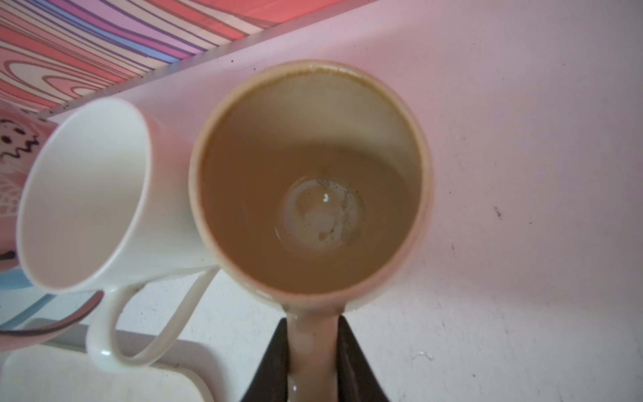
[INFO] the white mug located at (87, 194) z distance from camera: 12.5 cm
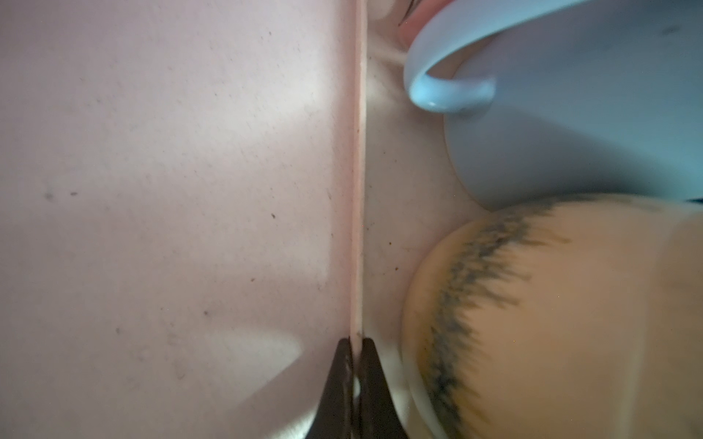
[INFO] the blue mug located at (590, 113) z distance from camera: 6.0 cm
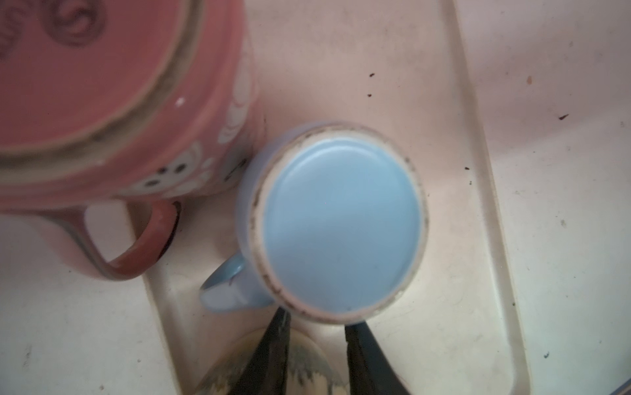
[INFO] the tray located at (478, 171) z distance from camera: 19.2 cm
